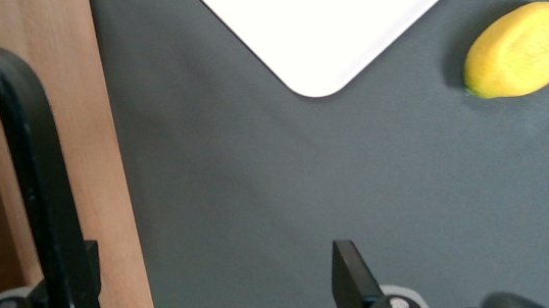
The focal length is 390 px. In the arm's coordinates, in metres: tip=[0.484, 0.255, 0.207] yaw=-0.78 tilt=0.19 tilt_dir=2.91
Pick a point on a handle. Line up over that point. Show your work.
Handle: at (30, 163)
Going straight down, the gripper lands at: (266, 115)
Offset right in the picture ≈ -0.035 m
Offset up in the picture ≈ 0.053 m (measured parallel to the ground, though from here the point appears below the landing spot)
Picture right, in the arm's axes = (cos(yaw), sin(yaw)) = (cos(-0.78), sin(-0.78)) = (0.711, -0.703)
Picture up, in the arm's axes = (-sin(yaw), cos(yaw)) = (0.703, 0.711)
Move = offset right × picture right + offset up × picture up = -0.035 × (0.711, -0.703) + 0.053 × (0.703, 0.711) = (0.012, 0.062) m
Goal = tip + move = (0.484, 0.255) + (0.012, 0.062) = (0.496, 0.317) m
Length of the move = √(0.012² + 0.062²) = 0.063 m
Lined up before moving (within 0.02 m)? 0.063 ≥ 0.02, so no
